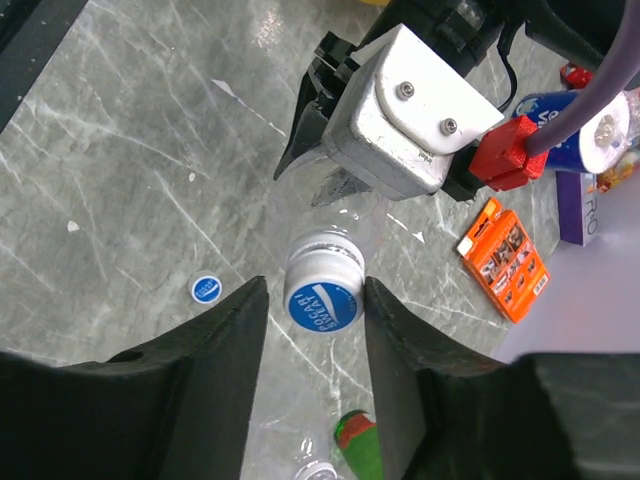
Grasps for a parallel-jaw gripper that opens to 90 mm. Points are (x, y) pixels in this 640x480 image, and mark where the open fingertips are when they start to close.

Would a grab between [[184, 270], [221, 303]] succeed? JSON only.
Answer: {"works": true}

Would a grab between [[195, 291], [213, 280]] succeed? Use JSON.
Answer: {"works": false, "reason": "too_narrow"}

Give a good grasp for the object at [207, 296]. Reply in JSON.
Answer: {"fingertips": [[181, 299], [226, 273]]}

